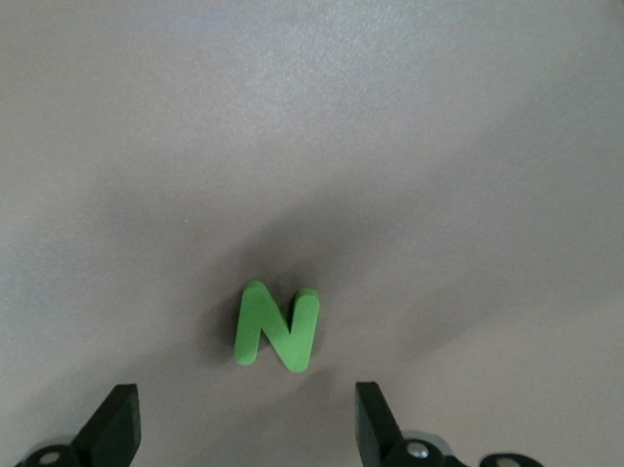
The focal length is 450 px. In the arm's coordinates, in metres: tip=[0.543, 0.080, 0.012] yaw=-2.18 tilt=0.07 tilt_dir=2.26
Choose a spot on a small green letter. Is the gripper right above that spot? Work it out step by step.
Small green letter: pixel (260, 316)
Spot straight below the gripper: (250, 370)
Error right in the image: about 0.004 m
Error up in the image: about 0.025 m
Image right, in the arm's axes = (cos(yaw), sin(yaw)) = (cos(-2.18), sin(-2.18)) = (-0.572, -0.820)
Image up, in the arm's axes = (-sin(yaw), cos(yaw)) = (0.820, -0.572)
Move = error right * image right + error up * image up = 0.004 * (-0.572, -0.820) + 0.025 * (0.820, -0.572) = (0.018, -0.018) m
Goal = tip + move = (0.543, 0.080) + (0.018, -0.018) = (0.561, 0.062) m
Length of the move = sqrt(0.018^2 + (-0.018)^2) = 0.025 m
Lined up (within 0.02 m)? 0.025 >= 0.02, so no
